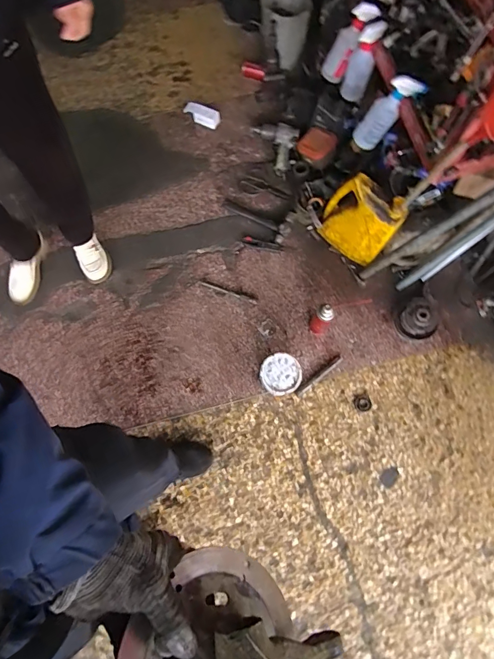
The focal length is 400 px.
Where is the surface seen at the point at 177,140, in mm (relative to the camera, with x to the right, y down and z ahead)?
(-271, -737, 1572)

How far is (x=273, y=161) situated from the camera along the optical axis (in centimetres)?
154.1

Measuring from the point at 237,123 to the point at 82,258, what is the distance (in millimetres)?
820

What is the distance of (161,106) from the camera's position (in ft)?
5.360

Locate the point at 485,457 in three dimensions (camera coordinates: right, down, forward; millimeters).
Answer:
(735, 394, 1239)

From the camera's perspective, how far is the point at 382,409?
127.2 centimetres

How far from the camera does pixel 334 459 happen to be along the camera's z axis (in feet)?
4.037

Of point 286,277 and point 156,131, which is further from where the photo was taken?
point 156,131

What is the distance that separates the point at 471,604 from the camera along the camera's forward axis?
1.126m

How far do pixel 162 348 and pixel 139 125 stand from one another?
92.2 centimetres

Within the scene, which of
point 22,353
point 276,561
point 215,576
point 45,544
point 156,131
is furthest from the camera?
point 156,131

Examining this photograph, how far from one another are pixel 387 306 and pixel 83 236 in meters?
1.041

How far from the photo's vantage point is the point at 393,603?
1.128m

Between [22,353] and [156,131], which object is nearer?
[22,353]

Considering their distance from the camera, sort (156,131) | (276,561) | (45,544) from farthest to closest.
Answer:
1. (156,131)
2. (276,561)
3. (45,544)

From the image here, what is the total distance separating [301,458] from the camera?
4.037ft

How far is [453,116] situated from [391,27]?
1.480ft

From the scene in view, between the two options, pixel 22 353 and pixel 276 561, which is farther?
pixel 22 353

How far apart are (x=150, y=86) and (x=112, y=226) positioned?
67.5 cm

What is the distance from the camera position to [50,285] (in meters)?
1.379

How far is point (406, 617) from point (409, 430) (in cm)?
50.6

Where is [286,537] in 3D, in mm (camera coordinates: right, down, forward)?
(116, 607, 1175)

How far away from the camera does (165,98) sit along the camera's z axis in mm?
1648
